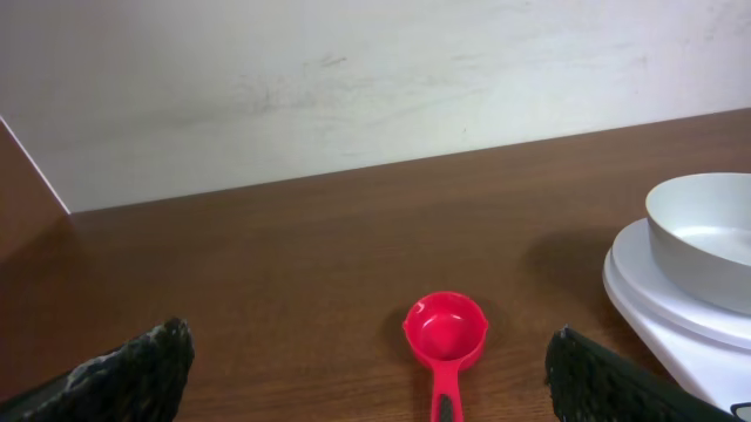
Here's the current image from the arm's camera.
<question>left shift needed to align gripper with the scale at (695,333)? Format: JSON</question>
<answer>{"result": false}</answer>
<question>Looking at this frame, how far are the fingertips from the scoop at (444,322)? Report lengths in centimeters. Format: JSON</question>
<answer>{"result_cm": 22.4}</answer>
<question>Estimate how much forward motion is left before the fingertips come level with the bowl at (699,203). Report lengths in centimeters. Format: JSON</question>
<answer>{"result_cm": 20.1}</answer>
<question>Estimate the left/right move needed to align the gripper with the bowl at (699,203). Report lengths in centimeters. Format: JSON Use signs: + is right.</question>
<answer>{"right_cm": 25.7}</answer>
